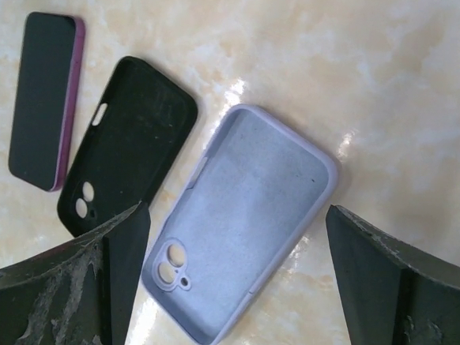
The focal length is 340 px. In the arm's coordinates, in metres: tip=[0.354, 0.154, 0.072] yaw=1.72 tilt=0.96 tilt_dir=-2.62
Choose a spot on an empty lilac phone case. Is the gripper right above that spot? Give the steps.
Empty lilac phone case: at (251, 211)
Spot straight below the gripper: (283, 200)
Gap right in the picture: about -0.021 m
Gap up in the picture: about -0.008 m
Picture right, in the arm's axes = (cos(yaw), sin(yaw)) = (cos(1.72), sin(1.72)) = (-0.149, 0.989)
Picture up, in the arm's axes = (-sin(yaw), cos(yaw)) = (-0.989, -0.149)
Move = gap right * picture right + gap up * picture up = -0.021 * (-0.149, 0.989) + (-0.008) * (-0.989, -0.149) = (0.011, -0.020) m
Goal = tip + move = (0.354, 0.154) + (0.011, -0.020) = (0.365, 0.134) m
Length of the move = sqrt(0.011^2 + (-0.020)^2) = 0.023 m
Lined up (within 0.02 m)? 0.023 >= 0.02, so no
